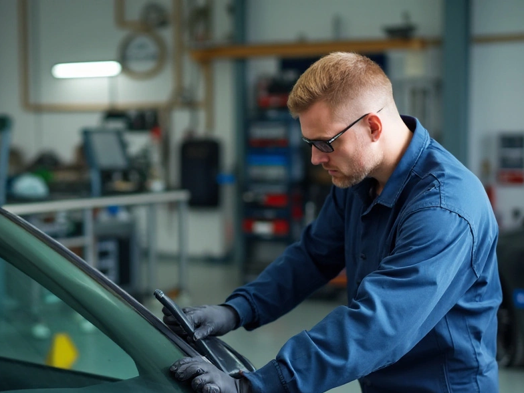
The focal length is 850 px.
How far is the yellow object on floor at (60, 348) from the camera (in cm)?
271.5
